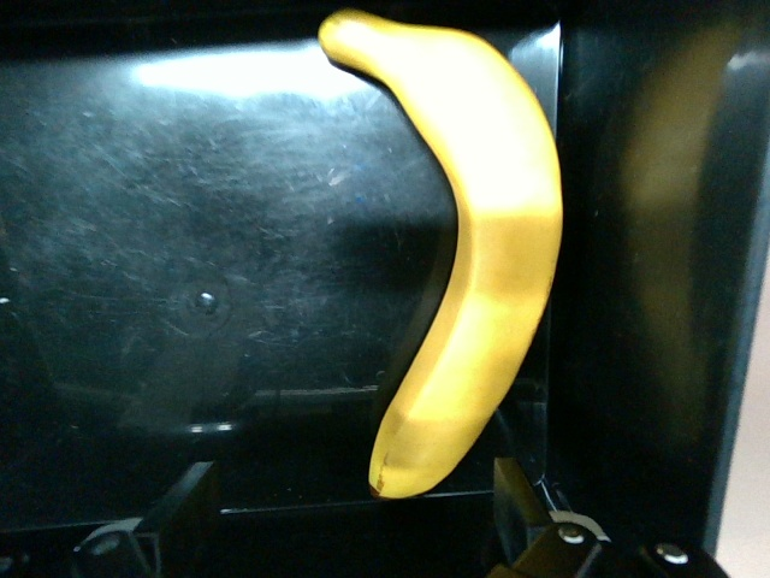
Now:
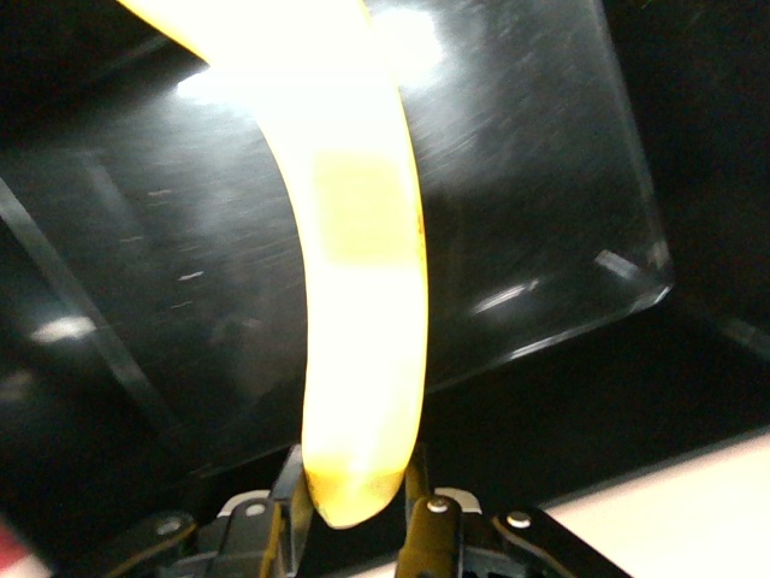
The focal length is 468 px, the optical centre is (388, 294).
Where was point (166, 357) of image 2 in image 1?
out of view
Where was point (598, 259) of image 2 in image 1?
hidden
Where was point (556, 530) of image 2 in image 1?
on the gripper
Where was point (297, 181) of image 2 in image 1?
moved
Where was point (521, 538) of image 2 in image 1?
on the gripper
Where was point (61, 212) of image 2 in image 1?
out of view
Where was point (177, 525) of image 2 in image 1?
on the gripper
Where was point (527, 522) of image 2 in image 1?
on the gripper
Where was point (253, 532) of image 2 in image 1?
on the gripper
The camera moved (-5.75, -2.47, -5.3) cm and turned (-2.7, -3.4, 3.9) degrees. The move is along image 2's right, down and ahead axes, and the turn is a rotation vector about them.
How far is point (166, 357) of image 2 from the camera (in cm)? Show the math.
Match in image 1: out of view, so can't triangulate
Depth: about 26.3 cm
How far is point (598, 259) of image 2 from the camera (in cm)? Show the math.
Match in image 1: hidden, so can't triangulate
Depth: about 24.4 cm
